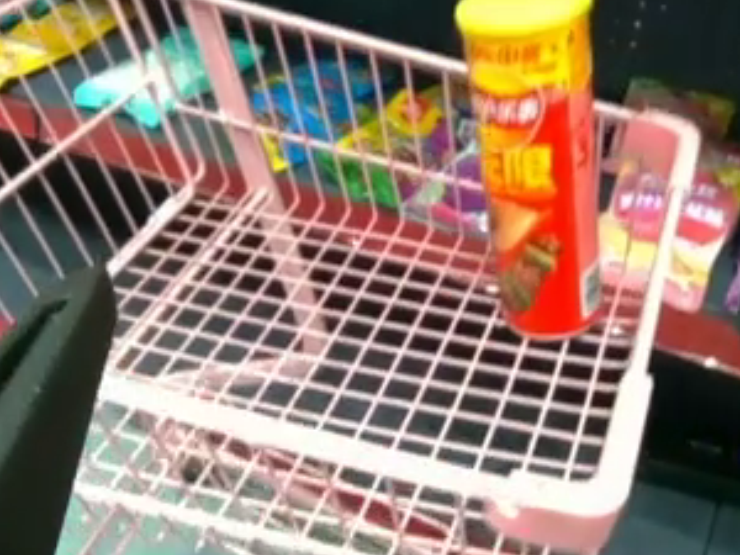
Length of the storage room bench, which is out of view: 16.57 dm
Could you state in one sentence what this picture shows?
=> The picture shows a red can with a yellow lid at a pink wire shopping cart, with brightly coloured packets on a shelf behind it.
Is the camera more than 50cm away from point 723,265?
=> Yes.
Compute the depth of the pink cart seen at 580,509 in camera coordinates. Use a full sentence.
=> The distance between the lens and the pink cart seen at 580,509 is 28.6cm.
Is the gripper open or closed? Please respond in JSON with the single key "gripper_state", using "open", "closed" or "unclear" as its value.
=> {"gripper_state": "unclear"}
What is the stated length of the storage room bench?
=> 16.57 dm
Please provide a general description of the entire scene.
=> A pink wire shopping cart stands in front of a low shelf lined with colourful packaged goods. A red cylindrical container with a yellow lid is positioned at the right side of the cart's upper basket. A dark part, apparently belonging to the gripper, is visible at the left edge.
